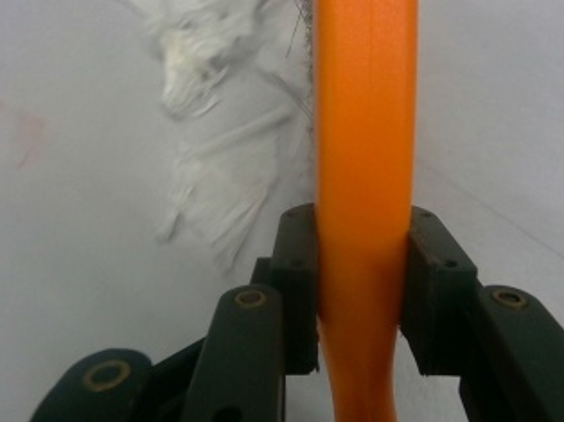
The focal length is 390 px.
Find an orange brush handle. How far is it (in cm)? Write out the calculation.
Position in the image: (365, 63)
Opposite edges: (318, 215), (408, 215)
Size in the image = 408 − 318 = 90 px
Actual size ≈ 2.0 cm
Depth = focal length × actual size ÷ size in the image = 390 × 2.0 ÷ 90 = 8.7 cm
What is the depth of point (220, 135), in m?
0.175
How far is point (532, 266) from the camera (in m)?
0.158
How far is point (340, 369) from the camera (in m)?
0.095
